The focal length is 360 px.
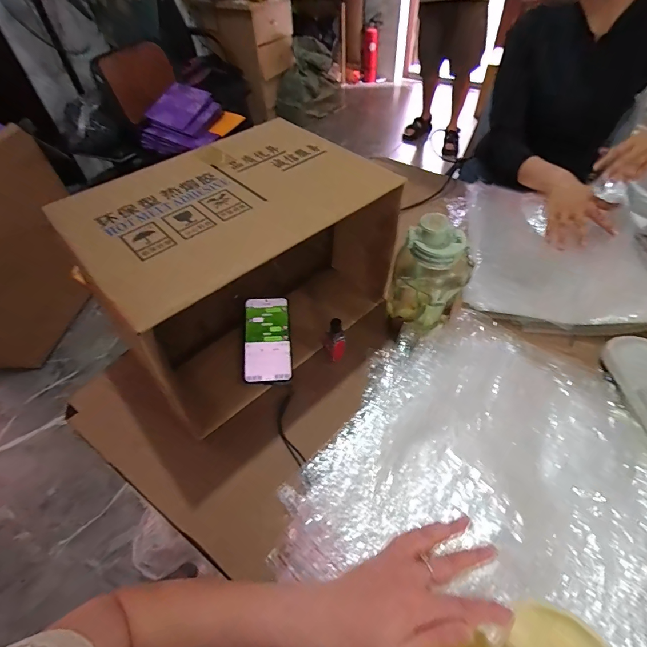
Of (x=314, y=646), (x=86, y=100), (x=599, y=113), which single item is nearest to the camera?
(x=314, y=646)

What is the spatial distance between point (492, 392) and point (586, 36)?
836 mm

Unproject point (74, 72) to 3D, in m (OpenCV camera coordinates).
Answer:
(-1.021, -1.025, 1.490)

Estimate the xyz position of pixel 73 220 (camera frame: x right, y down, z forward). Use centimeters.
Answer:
(-30.4, -12.6, 44.4)

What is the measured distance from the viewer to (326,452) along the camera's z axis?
0.485 m

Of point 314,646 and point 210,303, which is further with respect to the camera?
point 210,303

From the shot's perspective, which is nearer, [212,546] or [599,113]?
[212,546]

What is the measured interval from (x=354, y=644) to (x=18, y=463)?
4.932ft

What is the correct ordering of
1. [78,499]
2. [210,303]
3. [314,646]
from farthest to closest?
[78,499]
[210,303]
[314,646]

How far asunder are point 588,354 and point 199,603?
68.8 cm

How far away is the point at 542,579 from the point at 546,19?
104.1 centimetres

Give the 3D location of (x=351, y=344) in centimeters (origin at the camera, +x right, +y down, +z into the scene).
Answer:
(4.8, 3.5, 61.7)

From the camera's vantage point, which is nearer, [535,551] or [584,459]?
[535,551]

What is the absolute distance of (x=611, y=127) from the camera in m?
0.850

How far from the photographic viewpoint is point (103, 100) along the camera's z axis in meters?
1.474

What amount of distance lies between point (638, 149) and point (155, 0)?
1.787 m

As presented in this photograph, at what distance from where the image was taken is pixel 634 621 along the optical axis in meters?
0.358

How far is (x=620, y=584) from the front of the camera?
1.230 ft

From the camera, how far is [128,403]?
0.543m

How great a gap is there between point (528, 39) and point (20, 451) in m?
1.953

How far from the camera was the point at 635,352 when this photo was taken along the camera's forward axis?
57.5 centimetres

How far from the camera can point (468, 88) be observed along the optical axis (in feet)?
7.364

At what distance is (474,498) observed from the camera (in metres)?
0.429
